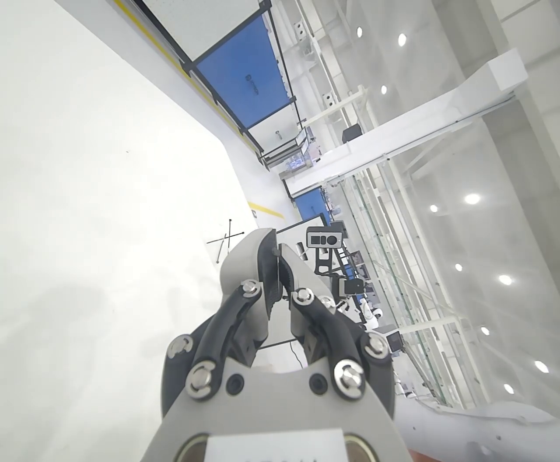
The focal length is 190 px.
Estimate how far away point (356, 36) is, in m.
3.436
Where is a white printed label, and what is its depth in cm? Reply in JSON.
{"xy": [309, 445], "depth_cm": 4.5}
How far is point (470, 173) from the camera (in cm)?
269.9
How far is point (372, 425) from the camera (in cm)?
4.9
